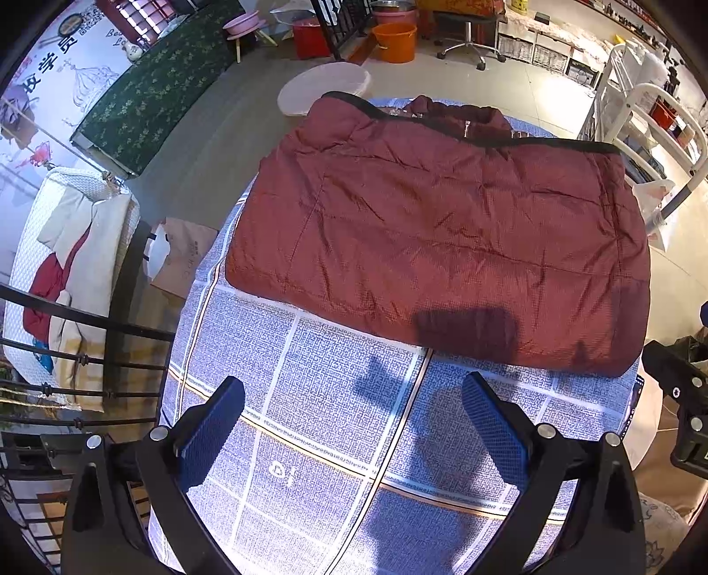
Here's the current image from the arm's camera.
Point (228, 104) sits 139 centimeters from the camera.
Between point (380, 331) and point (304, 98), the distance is 79 centimeters.
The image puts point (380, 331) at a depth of 25 centimeters.
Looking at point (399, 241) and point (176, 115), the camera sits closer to point (399, 241).
